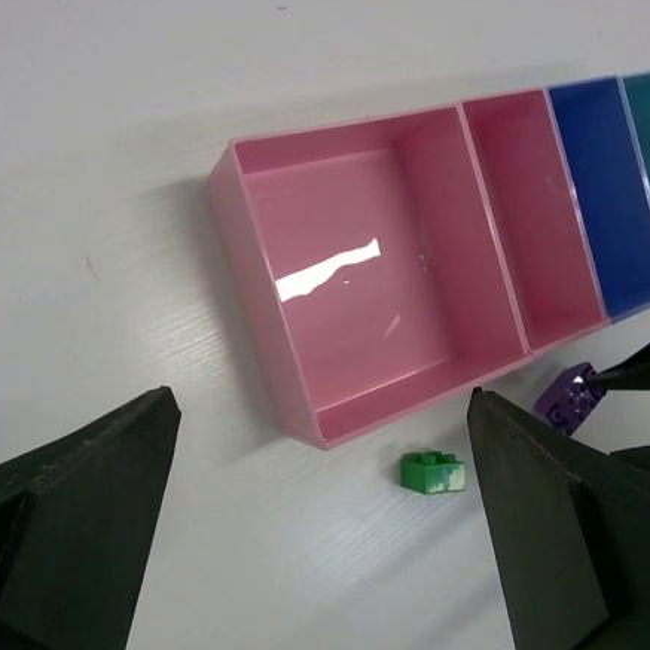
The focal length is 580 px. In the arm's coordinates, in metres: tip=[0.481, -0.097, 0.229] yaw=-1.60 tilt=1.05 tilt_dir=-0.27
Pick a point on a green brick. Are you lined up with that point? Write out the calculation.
Green brick: pixel (427, 473)
Spot straight below the gripper: (190, 405)
Offset right in the picture ≈ 0.148 m
Offset up in the picture ≈ -0.044 m
Picture right, in the arm's axes = (cos(yaw), sin(yaw)) = (cos(-1.60), sin(-1.60)) = (-0.029, -1.000)
Picture up, in the arm's axes = (-sin(yaw), cos(yaw)) = (1.000, -0.029)
Move = offset right × picture right + offset up × picture up = 0.148 × (-0.029, -1.000) + (-0.044) × (1.000, -0.029) = (-0.048, -0.147) m
Goal = tip + move = (0.481, -0.097) + (-0.048, -0.147) = (0.433, -0.244) m
Length of the move = √((-0.048)² + (-0.147)²) = 0.155 m
Lined up (within 0.02 m)? 0.155 ≥ 0.02, so no
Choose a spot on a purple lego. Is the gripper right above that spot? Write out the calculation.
Purple lego: pixel (570, 399)
Spot straight below the gripper: (190, 405)
Offset right in the picture ≈ 0.284 m
Offset up in the picture ≈ 0.004 m
Picture right, in the arm's axes = (cos(yaw), sin(yaw)) = (cos(-1.60), sin(-1.60)) = (-0.029, -1.000)
Picture up, in the arm's axes = (-sin(yaw), cos(yaw)) = (1.000, -0.029)
Move = offset right × picture right + offset up × picture up = 0.284 × (-0.029, -1.000) + 0.004 × (1.000, -0.029) = (-0.004, -0.284) m
Goal = tip + move = (0.481, -0.097) + (-0.004, -0.284) = (0.477, -0.381) m
Length of the move = √((-0.004)² + (-0.284)²) = 0.284 m
Lined up (within 0.02 m)? 0.284 ≥ 0.02, so no
